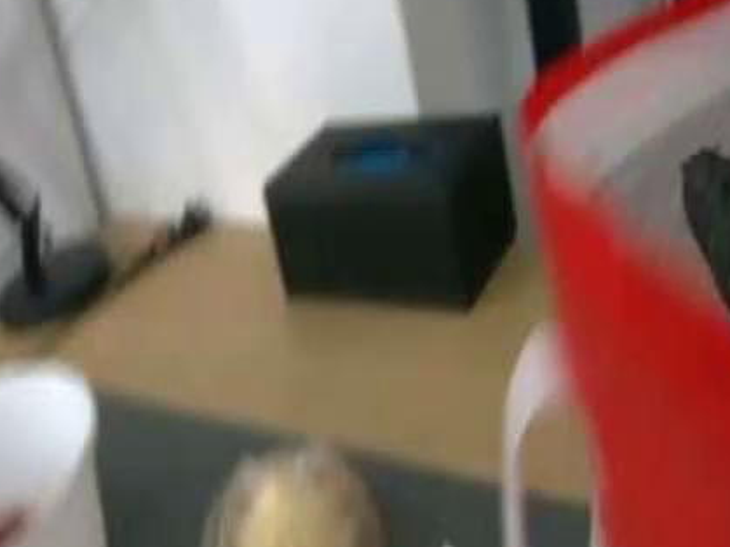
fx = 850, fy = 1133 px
Query: From this vantage point, how far off is pixel (16,82)?
Result: Its depth is about 1141mm.
Query: From this vantage point, how far off is pixel (114,537)?
Result: Its depth is about 632mm.
Query: From this vantage point, how far off is pixel (20,81)?
Result: Its depth is about 1139mm.
Query: From this vantage point, how far off is pixel (377,361)?
Result: Its depth is about 733mm.
Query: From this vantage point, how far off is pixel (75,274)?
Result: Its depth is about 999mm.
Query: From this vantage point, how far off is pixel (169,14)?
Result: Its depth is about 991mm.
Query: Where along the depth axis is pixel (385,135), counting from the camera?
Result: Maybe 832mm.
Query: Find the distance between pixel (169,14) and pixel (385,135).
Result: Straight line: 328mm.
